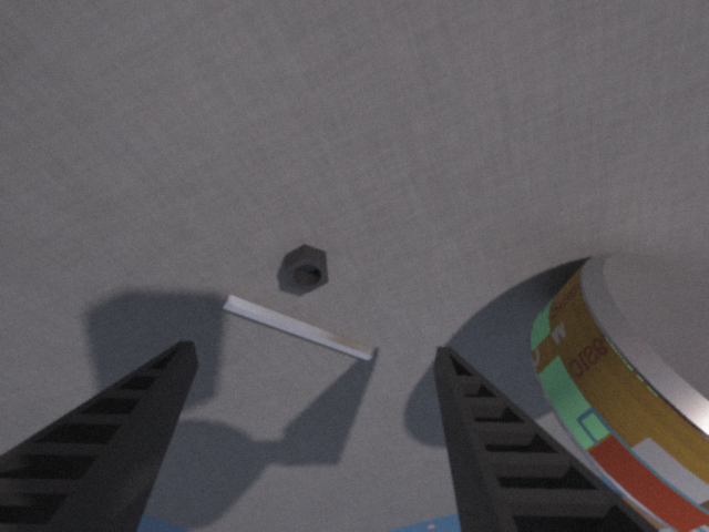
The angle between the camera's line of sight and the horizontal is 48°.
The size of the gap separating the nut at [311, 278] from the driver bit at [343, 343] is 16 mm.
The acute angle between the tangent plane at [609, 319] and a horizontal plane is 87°.
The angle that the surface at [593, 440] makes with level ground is 66°.
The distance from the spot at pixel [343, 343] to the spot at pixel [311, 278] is 35 mm.
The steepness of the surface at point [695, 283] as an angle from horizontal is 90°.
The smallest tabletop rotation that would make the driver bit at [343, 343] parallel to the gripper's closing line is 35°.
